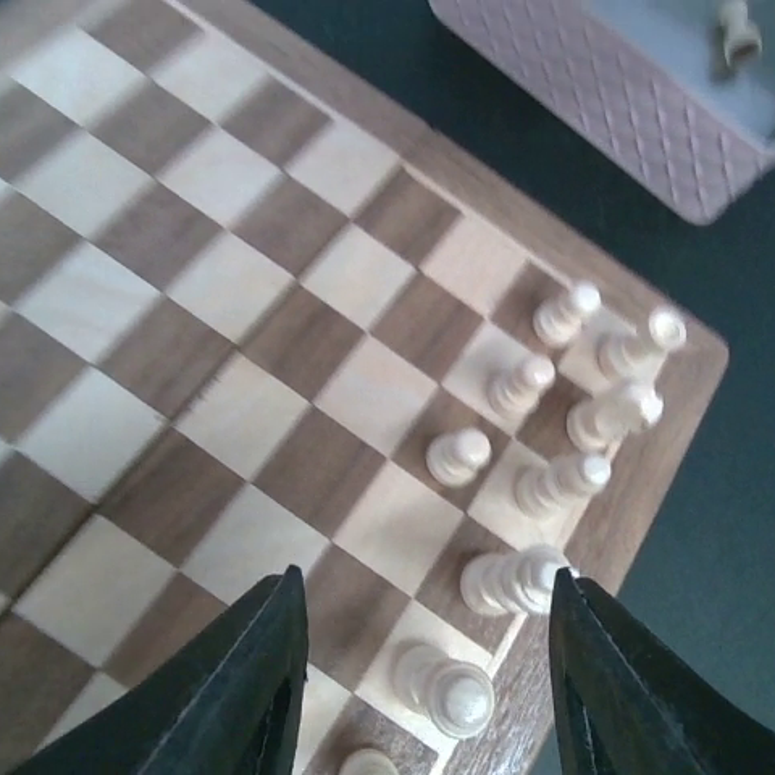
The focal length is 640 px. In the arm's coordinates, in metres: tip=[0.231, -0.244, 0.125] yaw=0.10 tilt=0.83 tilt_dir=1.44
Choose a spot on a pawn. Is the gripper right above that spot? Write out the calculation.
Pawn: at (559, 318)
Going straight down, the gripper lands at: (356, 617)
Error right in the image ≈ 0.063 m
Error up in the image ≈ 0.095 m
Image right, in the arm's axes = (cos(yaw), sin(yaw)) = (cos(0.10), sin(0.10)) = (0.995, 0.100)
Image up, in the arm's axes = (-sin(yaw), cos(yaw)) = (-0.100, 0.995)
Move = error right · image right + error up · image up = 0.063 · (0.995, 0.100) + 0.095 · (-0.100, 0.995) = (0.053, 0.101) m
Goal = tip + move = (0.231, -0.244) + (0.053, 0.101) = (0.284, -0.143) m
Distance to move = √(0.053² + 0.101²) = 0.114 m
Lined up (within 0.02 m)? 0.114 ≥ 0.02, so no
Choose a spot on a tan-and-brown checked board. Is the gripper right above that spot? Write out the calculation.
Tan-and-brown checked board: at (210, 283)
Going straight down, the gripper lands at: (356, 617)
Error right in the image ≈ -0.052 m
Error up in the image ≈ 0.100 m
Image right, in the arm's axes = (cos(yaw), sin(yaw)) = (cos(0.10), sin(0.10)) = (0.995, 0.100)
Image up, in the arm's axes = (-sin(yaw), cos(yaw)) = (-0.100, 0.995)
Move = error right · image right + error up · image up = -0.052 · (0.995, 0.100) + 0.100 · (-0.100, 0.995) = (-0.062, 0.094) m
Goal = tip + move = (0.231, -0.244) + (-0.062, 0.094) = (0.169, -0.150) m
Distance to move = √((-0.062)² + 0.094²) = 0.113 m
Lined up (within 0.02 m)? 0.113 ≥ 0.02, so no
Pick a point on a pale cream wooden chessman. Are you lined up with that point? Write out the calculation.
Pale cream wooden chessman: at (603, 420)
Going straight down, the gripper lands at: (356, 617)
Error right in the image ≈ 0.071 m
Error up in the image ≈ 0.057 m
Image right, in the arm's axes = (cos(yaw), sin(yaw)) = (cos(0.10), sin(0.10)) = (0.995, 0.100)
Image up, in the arm's axes = (-sin(yaw), cos(yaw)) = (-0.100, 0.995)
Move = error right · image right + error up · image up = 0.071 · (0.995, 0.100) + 0.057 · (-0.100, 0.995) = (0.065, 0.064) m
Goal = tip + move = (0.231, -0.244) + (0.065, 0.064) = (0.296, -0.180) m
Distance to move = √(0.065² + 0.064²) = 0.091 m
Lined up (within 0.02 m)? 0.091 ≥ 0.02, so no
